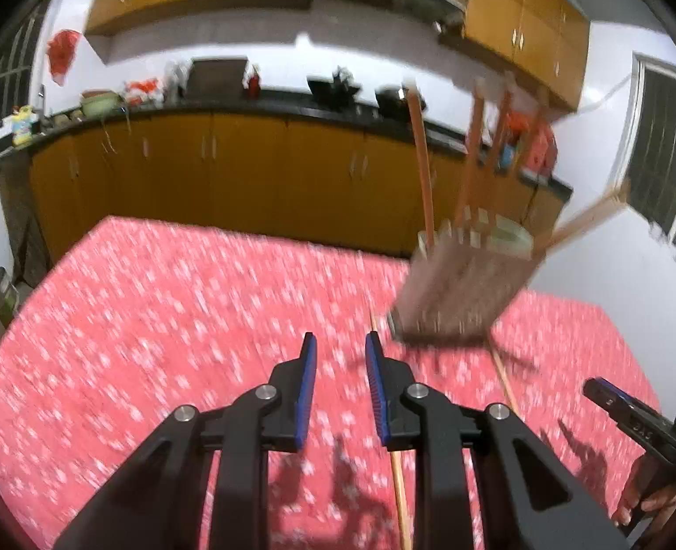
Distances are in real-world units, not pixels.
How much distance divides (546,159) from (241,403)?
87.52 inches

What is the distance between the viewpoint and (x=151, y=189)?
1198mm

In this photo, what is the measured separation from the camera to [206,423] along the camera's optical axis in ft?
0.221

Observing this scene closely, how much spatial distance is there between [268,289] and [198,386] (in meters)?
0.143

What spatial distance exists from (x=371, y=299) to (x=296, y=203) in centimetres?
113.0

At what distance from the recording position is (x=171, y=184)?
47.30 inches

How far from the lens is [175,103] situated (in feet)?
3.445

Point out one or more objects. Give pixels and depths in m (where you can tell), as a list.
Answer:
- window (663, 155)
- red flowered tablecloth (167, 322): 0.233 m
- perforated utensil holder (466, 287): 0.235 m

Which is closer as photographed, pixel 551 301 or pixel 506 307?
pixel 506 307

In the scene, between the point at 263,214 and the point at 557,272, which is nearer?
the point at 263,214

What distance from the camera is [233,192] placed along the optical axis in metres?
1.283

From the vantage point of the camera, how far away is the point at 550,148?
134.5 cm

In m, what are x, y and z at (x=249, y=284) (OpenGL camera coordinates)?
(-0.104, -0.011, -0.307)

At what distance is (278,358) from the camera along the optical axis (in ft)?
0.782

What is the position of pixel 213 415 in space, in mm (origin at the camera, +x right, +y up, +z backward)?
(-39, -44, -70)

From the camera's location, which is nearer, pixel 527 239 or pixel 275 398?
pixel 275 398

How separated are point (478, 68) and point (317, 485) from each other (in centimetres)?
226.4

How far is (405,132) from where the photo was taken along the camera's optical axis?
115.4 cm
